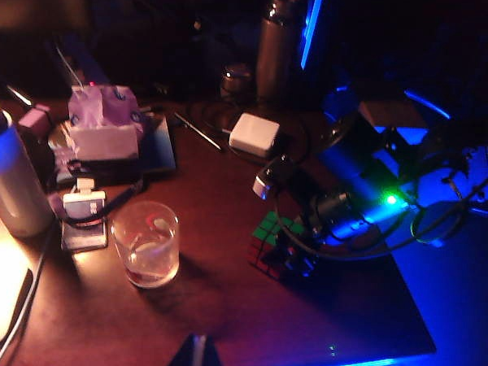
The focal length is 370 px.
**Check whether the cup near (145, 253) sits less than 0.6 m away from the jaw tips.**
yes

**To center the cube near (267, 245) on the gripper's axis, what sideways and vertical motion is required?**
50 mm to the right, 214 mm down

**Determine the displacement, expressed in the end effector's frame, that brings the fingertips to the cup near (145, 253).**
101 mm to the left, 199 mm down, 287 mm forward

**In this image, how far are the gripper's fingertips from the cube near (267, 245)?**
about 391 mm

